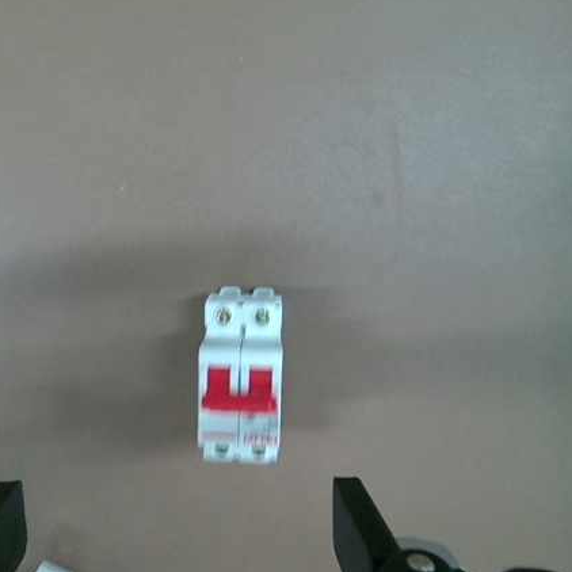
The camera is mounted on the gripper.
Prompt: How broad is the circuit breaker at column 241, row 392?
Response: Roughly 3.6 centimeters

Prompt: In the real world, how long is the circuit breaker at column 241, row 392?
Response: Roughly 8.1 centimeters

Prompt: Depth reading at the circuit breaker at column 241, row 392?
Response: Roughly 22.3 centimeters

